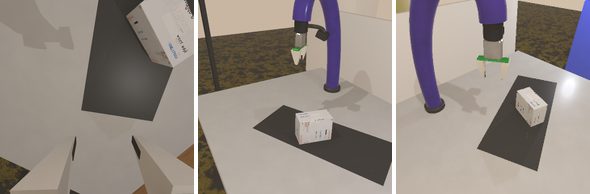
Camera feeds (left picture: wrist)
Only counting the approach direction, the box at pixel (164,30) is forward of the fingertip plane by 139 mm.
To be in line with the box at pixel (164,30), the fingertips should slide 110 mm right.
